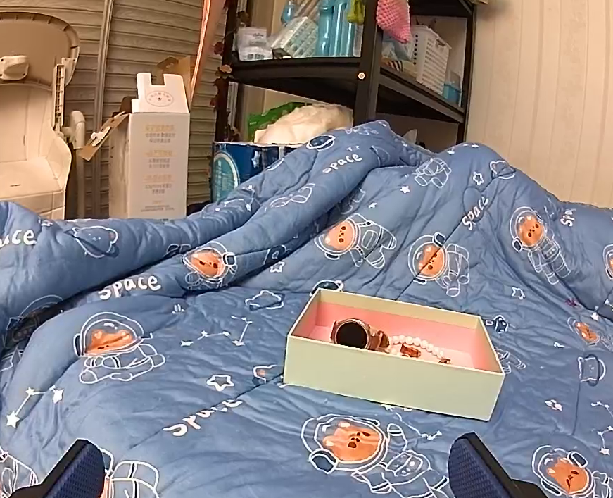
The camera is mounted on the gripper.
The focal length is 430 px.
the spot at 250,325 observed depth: 18.8 inches
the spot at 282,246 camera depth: 24.1 inches
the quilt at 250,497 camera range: 8.9 inches
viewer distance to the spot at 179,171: 30.7 inches
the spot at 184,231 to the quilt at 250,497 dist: 15.7 inches
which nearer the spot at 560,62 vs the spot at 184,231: the spot at 184,231
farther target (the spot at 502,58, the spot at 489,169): the spot at 502,58
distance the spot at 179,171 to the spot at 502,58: 51.6 inches
